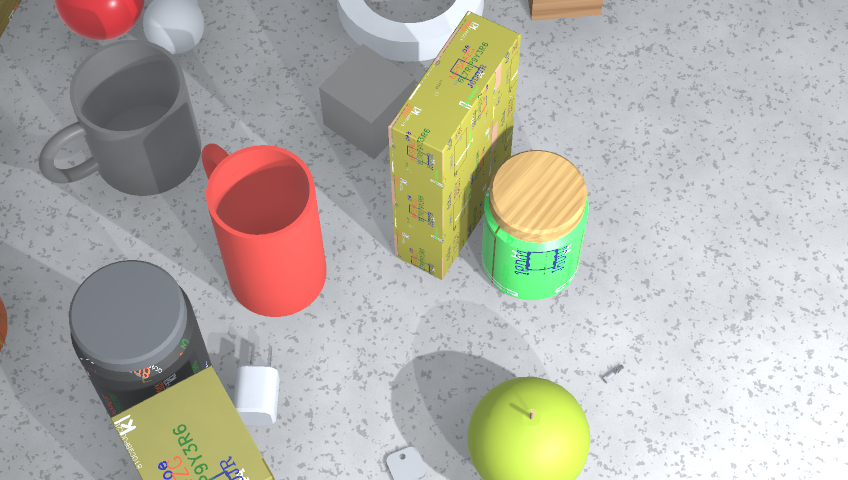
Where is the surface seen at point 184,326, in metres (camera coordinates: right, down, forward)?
(-0.139, 0.050, 0.854)

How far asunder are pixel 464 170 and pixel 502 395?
14.0 cm

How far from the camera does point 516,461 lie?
867 mm

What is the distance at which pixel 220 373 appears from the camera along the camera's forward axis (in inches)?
37.82

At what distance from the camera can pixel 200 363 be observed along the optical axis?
0.896 metres

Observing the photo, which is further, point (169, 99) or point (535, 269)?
point (169, 99)

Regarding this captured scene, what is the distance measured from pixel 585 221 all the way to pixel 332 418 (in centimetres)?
20.4

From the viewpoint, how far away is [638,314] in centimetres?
97.8

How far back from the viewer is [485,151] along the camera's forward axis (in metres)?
0.937

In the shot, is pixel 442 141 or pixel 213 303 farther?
pixel 213 303

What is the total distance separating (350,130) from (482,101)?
0.175m

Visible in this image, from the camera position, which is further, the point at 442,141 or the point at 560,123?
the point at 560,123

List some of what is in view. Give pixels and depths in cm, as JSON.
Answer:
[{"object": "jar", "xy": [134, 333], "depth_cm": 84.1}, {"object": "box", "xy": [452, 142], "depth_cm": 85.5}]

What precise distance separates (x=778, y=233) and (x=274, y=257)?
348 millimetres

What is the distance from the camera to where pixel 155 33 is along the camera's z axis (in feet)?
3.441

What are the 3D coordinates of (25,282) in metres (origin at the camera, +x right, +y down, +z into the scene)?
(-0.268, 0.029, 0.993)

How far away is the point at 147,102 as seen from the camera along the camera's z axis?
105.1 cm

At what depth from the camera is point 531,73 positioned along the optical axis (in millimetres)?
1070
